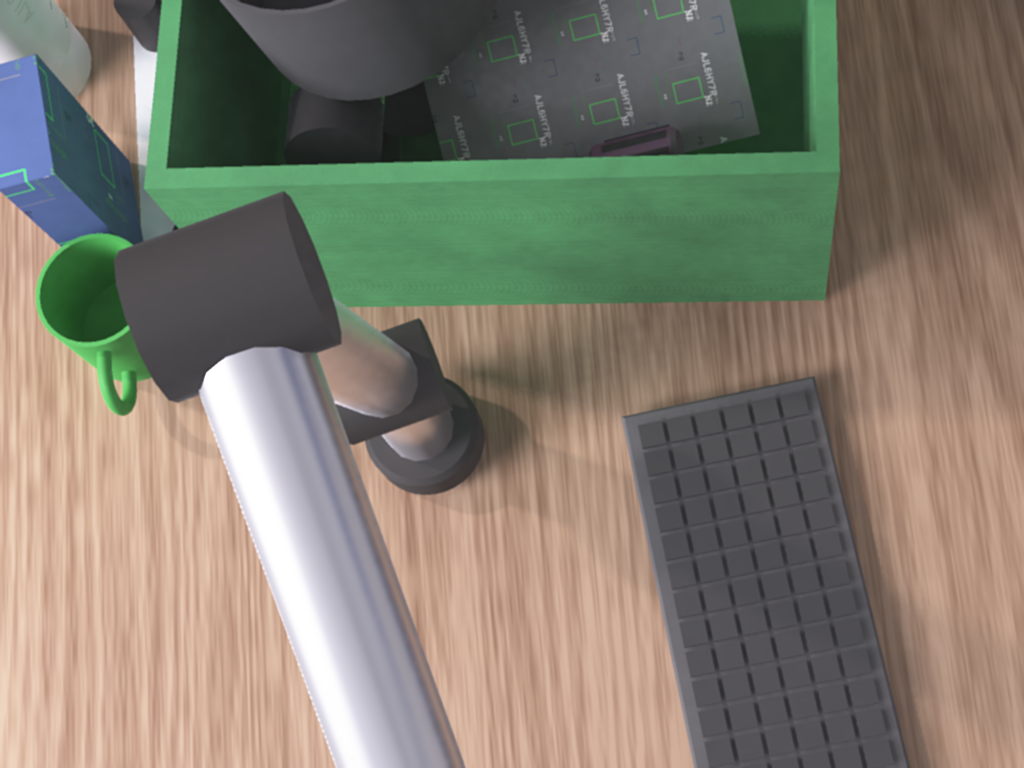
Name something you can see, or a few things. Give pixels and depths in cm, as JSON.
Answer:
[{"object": "cylinder", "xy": [141, 20], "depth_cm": 123.8}, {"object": "box", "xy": [61, 159], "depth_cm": 109.2}]

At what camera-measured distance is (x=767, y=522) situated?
110.8 centimetres

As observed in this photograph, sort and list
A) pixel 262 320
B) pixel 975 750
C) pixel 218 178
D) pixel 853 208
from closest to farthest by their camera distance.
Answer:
pixel 262 320, pixel 218 178, pixel 975 750, pixel 853 208

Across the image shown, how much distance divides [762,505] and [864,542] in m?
0.070

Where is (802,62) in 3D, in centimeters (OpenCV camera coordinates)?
(20.3, -22.5, 120.4)

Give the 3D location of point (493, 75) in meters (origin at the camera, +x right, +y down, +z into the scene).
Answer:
(-0.012, -0.199, 1.112)

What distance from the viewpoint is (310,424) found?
61.2 cm

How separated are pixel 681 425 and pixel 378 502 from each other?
0.211 m

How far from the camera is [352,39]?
99.1cm

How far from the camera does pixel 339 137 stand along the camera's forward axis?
41.57 inches

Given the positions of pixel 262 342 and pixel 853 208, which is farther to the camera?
pixel 853 208

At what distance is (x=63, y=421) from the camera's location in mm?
1212

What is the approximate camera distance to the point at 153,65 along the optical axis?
128.1 cm

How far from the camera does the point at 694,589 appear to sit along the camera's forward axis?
3.617 ft

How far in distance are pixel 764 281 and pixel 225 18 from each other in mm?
392

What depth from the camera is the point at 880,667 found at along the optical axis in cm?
107.6

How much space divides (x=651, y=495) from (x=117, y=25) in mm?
544

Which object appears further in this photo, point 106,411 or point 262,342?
point 106,411
